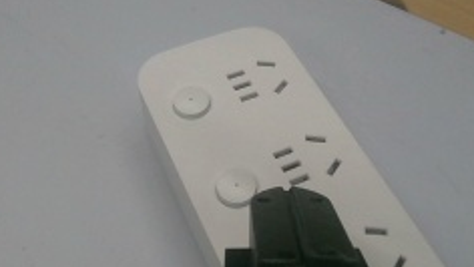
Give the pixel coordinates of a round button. <235, 187>
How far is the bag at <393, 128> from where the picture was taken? not in the image
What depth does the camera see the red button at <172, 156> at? red button not found
